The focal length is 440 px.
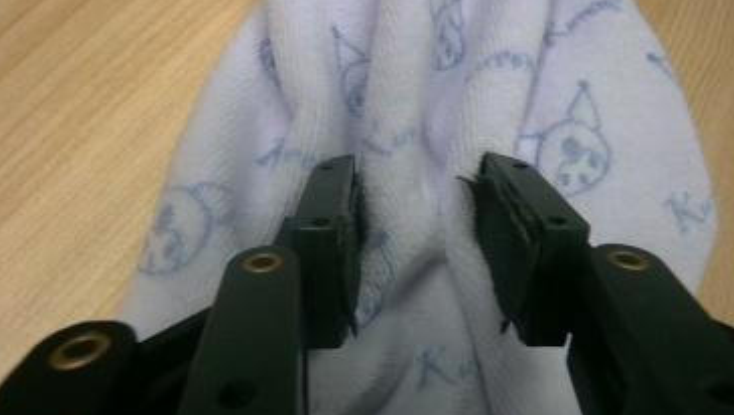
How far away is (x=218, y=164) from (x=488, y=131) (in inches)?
2.49

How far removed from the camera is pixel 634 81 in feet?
0.412

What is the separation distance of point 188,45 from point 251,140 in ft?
0.161

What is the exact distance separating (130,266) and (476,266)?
81 mm

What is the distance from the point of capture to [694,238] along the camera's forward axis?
11.6cm

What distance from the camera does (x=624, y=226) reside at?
0.105 meters

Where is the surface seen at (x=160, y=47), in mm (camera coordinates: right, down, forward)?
(-60, -47, 130)

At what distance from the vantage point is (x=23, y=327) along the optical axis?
0.329 ft

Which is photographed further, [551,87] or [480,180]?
[551,87]

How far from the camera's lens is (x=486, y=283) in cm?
9.4

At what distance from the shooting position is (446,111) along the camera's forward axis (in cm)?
11.0

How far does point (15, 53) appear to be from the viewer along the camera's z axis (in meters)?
0.124

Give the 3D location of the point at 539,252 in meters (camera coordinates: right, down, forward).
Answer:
(0.029, 0.008, 0.071)

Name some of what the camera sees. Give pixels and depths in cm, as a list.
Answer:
- white printed towel [436, 140]: 10.7 cm

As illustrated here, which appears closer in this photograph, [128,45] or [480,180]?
[480,180]

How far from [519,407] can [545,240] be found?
3.8 cm

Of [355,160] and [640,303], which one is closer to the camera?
[640,303]

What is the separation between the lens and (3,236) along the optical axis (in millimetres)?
106
